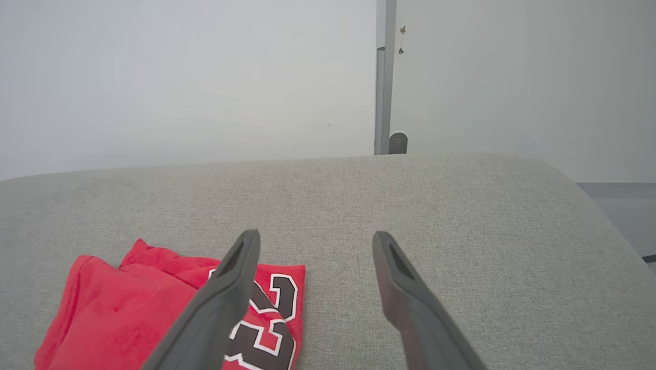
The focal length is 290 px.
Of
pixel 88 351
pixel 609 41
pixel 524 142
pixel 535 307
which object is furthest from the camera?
pixel 524 142

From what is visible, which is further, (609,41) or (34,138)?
(34,138)

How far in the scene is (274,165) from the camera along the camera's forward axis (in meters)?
0.454

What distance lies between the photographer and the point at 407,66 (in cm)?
65.3

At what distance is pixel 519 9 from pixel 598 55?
0.201 meters

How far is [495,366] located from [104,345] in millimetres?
270

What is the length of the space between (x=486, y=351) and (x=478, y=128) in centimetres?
62.2

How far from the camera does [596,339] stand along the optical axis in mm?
225

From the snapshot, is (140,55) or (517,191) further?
(140,55)

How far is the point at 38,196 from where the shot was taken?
0.453 metres

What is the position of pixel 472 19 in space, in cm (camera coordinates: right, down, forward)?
(28.8, -33.0, 59.1)

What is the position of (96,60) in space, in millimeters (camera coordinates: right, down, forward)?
(-513, -275, 606)

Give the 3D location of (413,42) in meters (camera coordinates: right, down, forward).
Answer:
(0.178, -0.300, 0.622)

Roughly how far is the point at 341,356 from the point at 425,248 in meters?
0.134

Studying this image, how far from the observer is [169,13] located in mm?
540

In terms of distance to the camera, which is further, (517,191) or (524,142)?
(524,142)

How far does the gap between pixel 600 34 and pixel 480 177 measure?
1.592ft

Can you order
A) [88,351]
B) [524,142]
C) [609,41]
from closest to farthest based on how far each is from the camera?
[88,351]
[609,41]
[524,142]

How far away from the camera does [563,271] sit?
0.897 ft

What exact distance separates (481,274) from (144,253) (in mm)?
333

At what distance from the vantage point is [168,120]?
686mm

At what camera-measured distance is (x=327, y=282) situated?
27.3 cm

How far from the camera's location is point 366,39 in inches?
21.56
